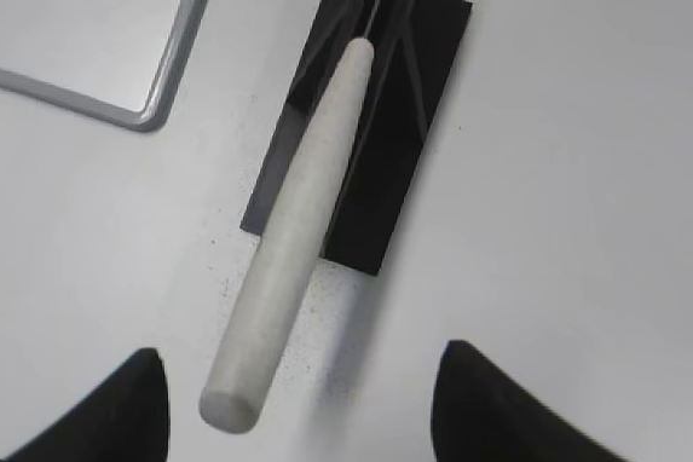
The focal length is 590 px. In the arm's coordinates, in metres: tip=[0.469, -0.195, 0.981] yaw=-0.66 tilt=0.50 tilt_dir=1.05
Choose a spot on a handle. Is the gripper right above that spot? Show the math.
Handle: at (277, 278)
Where the gripper would land: (322, 340)
Offset right in the picture ~ -0.010 m
Offset up in the picture ~ 0.025 m
Picture right, in the arm's axes = (cos(yaw), sin(yaw)) = (cos(-0.66), sin(-0.66)) = (0.790, -0.613)
Picture up, in the arm's axes = (-sin(yaw), cos(yaw)) = (0.613, 0.790)
Move = offset right * picture right + offset up * picture up = -0.010 * (0.790, -0.613) + 0.025 * (0.613, 0.790) = (0.007, 0.026) m
Goal = tip + move = (0.469, -0.195) + (0.007, 0.026) = (0.476, -0.169) m
Length of the move = sqrt(0.007**2 + 0.026**2) = 0.027 m
Lined up (within 0.02 m)? 0.027 >= 0.02, so no
